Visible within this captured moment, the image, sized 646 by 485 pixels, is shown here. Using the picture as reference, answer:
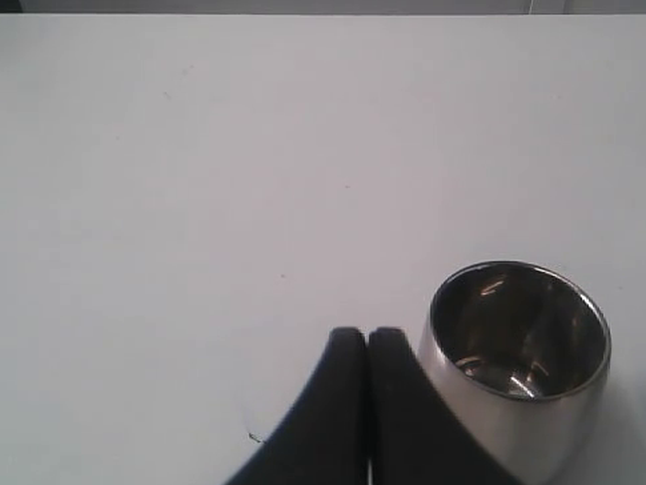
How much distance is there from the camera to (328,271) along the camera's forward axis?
0.370 metres

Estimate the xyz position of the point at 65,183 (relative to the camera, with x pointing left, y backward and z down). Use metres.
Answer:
(0.168, -0.439, -0.039)

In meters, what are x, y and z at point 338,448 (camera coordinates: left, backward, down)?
(-0.002, -0.080, 0.024)

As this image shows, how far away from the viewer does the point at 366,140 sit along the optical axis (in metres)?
0.473

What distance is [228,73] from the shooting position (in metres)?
0.555

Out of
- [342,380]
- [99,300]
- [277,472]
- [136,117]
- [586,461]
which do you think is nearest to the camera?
[277,472]

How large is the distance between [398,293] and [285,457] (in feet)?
0.924

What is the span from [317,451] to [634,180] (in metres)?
0.411

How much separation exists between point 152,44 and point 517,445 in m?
0.498

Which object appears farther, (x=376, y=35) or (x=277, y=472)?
(x=376, y=35)

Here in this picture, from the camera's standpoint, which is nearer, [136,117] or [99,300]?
[99,300]

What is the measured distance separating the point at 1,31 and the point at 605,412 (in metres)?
0.610

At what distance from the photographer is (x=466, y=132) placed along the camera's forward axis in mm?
477

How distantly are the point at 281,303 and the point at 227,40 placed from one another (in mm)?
342

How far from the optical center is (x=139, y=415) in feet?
1.000

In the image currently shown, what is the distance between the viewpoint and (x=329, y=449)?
7.9 cm

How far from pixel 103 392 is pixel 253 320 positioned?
7.7 centimetres

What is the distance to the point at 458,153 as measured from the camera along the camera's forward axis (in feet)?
1.498

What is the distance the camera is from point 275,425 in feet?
0.980

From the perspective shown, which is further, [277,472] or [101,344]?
[101,344]

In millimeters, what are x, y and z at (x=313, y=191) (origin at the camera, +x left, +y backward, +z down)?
(6, -427, -34)

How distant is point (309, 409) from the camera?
0.291 ft

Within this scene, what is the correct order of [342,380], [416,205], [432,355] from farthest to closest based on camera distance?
[416,205] → [432,355] → [342,380]
